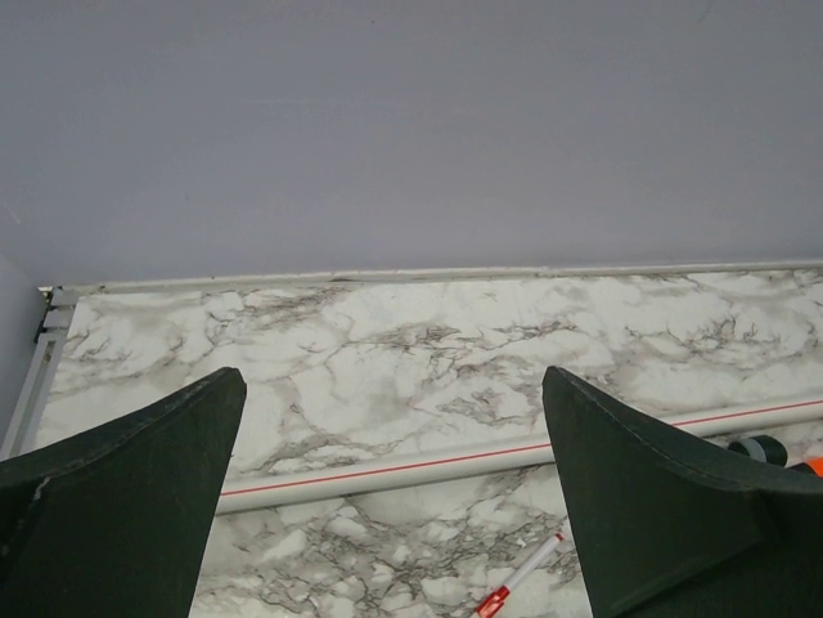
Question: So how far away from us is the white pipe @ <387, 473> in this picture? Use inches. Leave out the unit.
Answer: 19.2

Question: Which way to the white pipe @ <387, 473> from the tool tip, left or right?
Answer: left

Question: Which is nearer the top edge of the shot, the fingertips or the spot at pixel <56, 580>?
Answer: the fingertips

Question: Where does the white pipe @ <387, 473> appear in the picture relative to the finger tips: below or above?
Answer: below

